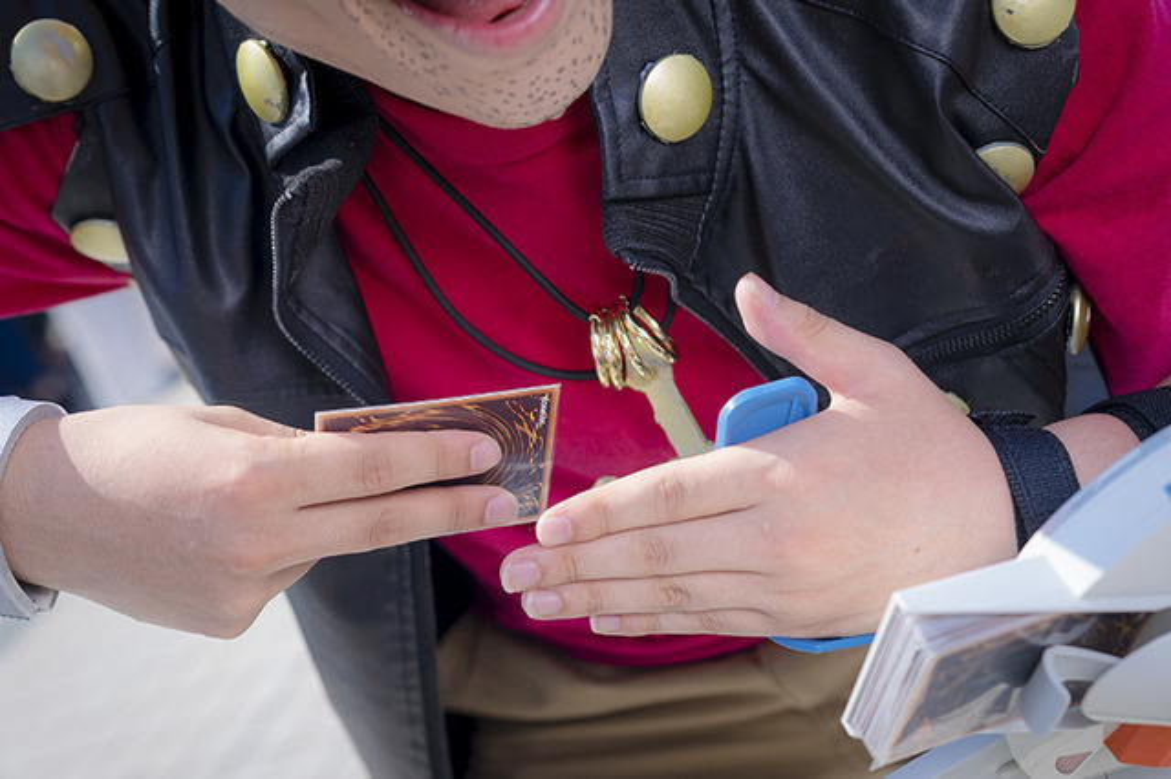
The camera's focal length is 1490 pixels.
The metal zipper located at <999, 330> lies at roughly 587 millimeters from the camera.
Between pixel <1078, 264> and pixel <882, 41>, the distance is 126 millimeters.
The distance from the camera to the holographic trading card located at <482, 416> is 536 millimeters.
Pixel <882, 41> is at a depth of 551 millimeters.
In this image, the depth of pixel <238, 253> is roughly 622 millimeters.
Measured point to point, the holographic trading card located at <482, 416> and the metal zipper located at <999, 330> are 210 millimeters apart.
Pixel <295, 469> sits 508 millimeters from the camera.
